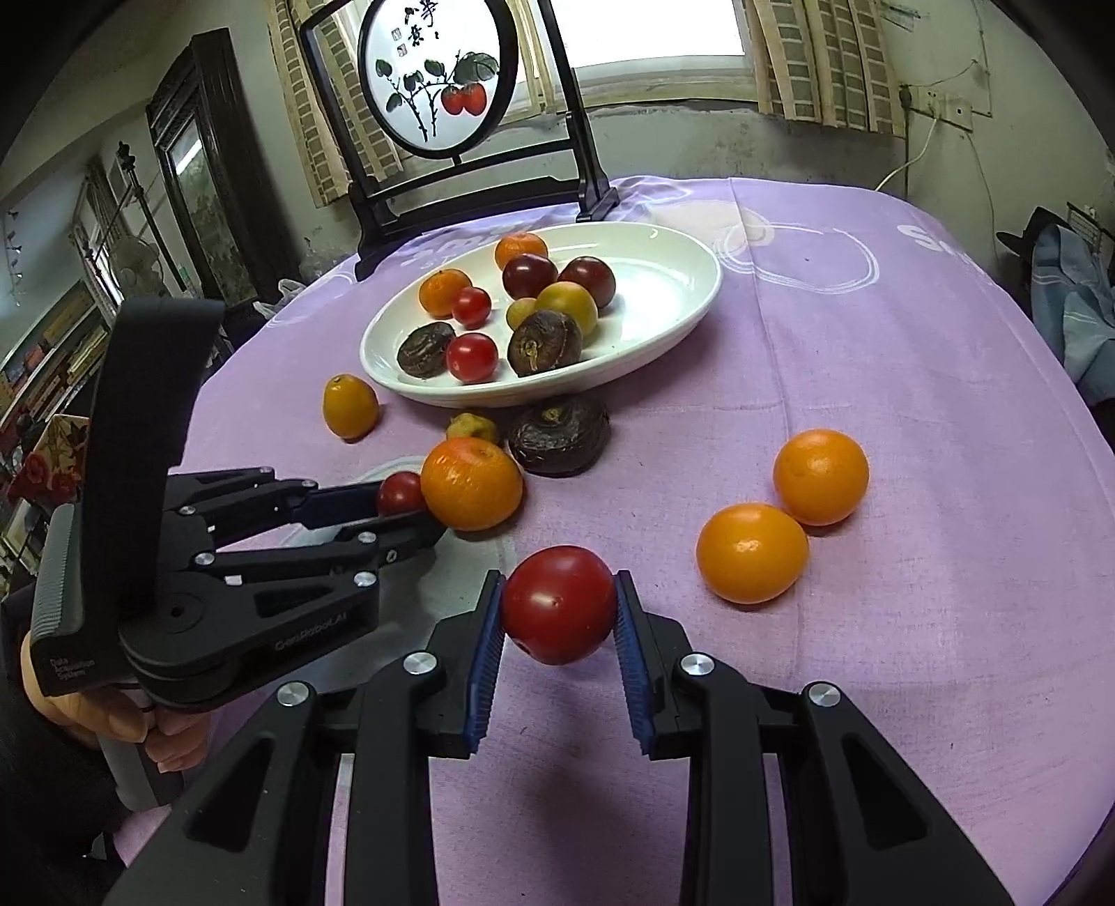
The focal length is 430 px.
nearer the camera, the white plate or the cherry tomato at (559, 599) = The cherry tomato
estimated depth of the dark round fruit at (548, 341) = 0.212 metres
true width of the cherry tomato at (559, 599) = 0.029 metres
